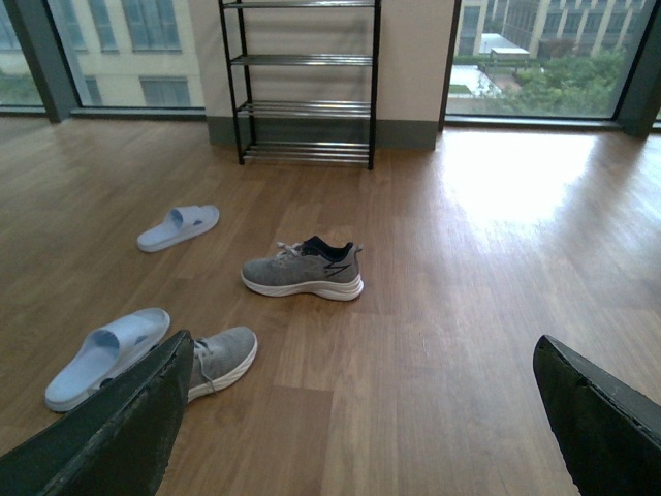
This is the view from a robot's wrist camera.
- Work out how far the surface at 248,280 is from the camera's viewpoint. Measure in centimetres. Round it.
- I'd estimate 90 centimetres.
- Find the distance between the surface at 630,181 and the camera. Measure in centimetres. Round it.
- Roughly 147 centimetres.
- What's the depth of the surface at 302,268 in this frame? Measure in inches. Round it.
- I'd say 34 inches.
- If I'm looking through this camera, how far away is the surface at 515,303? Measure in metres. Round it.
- 0.90 metres or so.
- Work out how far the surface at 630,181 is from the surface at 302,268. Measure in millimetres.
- Roughly 1320 millimetres.
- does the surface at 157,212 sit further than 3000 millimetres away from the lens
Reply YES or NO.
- NO
